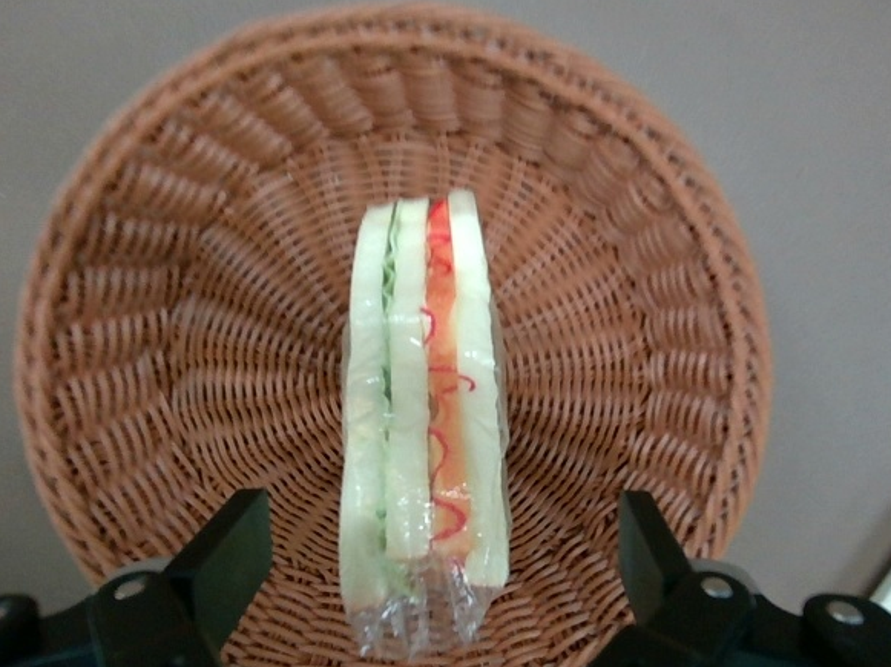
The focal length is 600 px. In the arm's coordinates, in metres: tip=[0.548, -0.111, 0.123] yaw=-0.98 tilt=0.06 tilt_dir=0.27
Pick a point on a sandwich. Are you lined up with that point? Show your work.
Sandwich: at (422, 425)
Going straight down, the gripper lands at: (449, 497)
Gap right in the image ≈ -0.008 m
Gap up in the image ≈ 0.017 m
Image right, in the arm's axes = (cos(yaw), sin(yaw)) = (cos(-0.98), sin(-0.98)) = (0.557, -0.830)
Image up, in the arm's axes = (-sin(yaw), cos(yaw)) = (0.830, 0.557)
Move = gap right × image right + gap up × image up = -0.008 × (0.557, -0.830) + 0.017 × (0.830, 0.557) = (0.010, 0.016) m
Goal = tip + move = (0.548, -0.111) + (0.010, 0.016) = (0.558, -0.095) m
Length of the move = √(0.010² + 0.016²) = 0.019 m
Lined up (within 0.02 m)? 0.019 < 0.02, so yes
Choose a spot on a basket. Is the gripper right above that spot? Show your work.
Basket: at (183, 287)
Going straight down, the gripper lands at: (449, 497)
Gap right in the image ≈ -0.124 m
Gap up in the image ≈ 0.053 m
Image right, in the arm's axes = (cos(yaw), sin(yaw)) = (cos(-0.98), sin(-0.98)) = (0.557, -0.830)
Image up, in the arm's axes = (-sin(yaw), cos(yaw)) = (0.830, 0.557)
Move = gap right × image right + gap up × image up = -0.124 × (0.557, -0.830) + 0.053 × (0.830, 0.557) = (-0.025, 0.132) m
Goal = tip + move = (0.548, -0.111) + (-0.025, 0.132) = (0.523, 0.021) m
Length of the move = √((-0.025)² + 0.132²) = 0.134 m
Lined up (within 0.02 m)? 0.134 ≥ 0.02, so no
